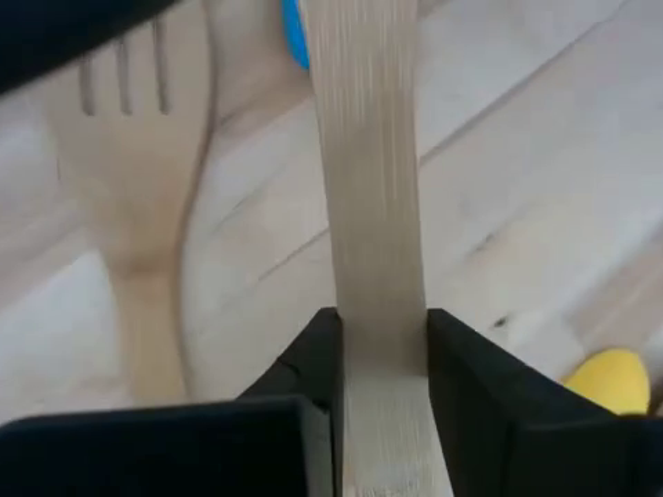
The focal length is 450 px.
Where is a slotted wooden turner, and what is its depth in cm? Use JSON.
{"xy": [125, 101], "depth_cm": 15.3}
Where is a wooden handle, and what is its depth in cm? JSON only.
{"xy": [147, 290], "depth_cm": 15.6}
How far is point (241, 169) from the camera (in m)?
0.165
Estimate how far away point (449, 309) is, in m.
0.186
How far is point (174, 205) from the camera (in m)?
0.159
